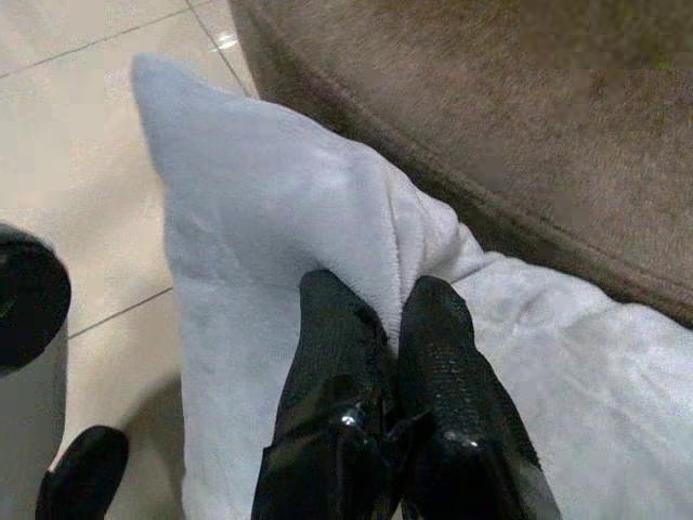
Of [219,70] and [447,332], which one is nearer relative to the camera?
[447,332]

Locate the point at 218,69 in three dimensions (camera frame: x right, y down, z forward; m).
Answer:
(-0.219, -0.317, 0.743)

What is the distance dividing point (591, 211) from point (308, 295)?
115 mm

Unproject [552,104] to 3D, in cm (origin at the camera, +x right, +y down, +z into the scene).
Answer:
(7.0, -5.2, 14.9)

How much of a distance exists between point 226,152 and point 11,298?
242mm

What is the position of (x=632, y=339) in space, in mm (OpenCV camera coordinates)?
(84, 24, 129)

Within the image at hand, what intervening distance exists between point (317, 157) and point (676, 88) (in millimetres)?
119

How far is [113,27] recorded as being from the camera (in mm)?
830

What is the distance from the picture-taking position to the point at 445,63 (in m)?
0.16

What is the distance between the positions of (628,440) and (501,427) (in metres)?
0.08

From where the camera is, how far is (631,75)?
14.3 cm

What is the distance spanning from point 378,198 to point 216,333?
67mm

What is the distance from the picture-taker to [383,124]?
0.585 ft

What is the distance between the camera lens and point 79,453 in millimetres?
486

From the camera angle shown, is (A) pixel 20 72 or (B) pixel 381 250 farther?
(A) pixel 20 72

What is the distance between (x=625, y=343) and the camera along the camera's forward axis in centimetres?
12.8

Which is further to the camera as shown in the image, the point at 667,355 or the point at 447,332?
the point at 667,355

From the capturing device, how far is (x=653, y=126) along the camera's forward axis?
14.1cm

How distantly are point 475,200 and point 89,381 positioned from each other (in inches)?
21.74

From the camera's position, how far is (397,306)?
0.08 metres

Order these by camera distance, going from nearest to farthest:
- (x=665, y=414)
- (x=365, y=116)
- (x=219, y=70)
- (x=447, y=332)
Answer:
(x=447, y=332) → (x=665, y=414) → (x=365, y=116) → (x=219, y=70)

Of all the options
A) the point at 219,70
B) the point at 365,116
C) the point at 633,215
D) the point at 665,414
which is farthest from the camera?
the point at 219,70

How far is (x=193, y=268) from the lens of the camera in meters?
0.13
